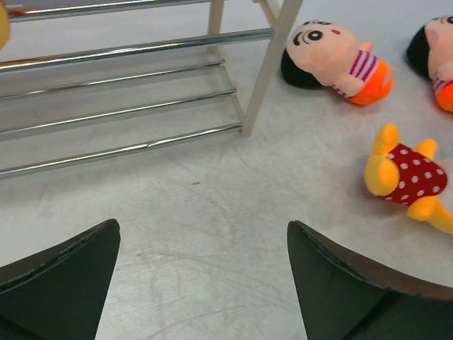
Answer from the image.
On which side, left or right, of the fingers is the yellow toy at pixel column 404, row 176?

right

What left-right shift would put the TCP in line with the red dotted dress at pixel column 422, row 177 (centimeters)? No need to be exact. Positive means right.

+26

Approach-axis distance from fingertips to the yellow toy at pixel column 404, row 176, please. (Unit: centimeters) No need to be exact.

17

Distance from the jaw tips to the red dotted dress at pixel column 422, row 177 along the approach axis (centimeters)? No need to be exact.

17

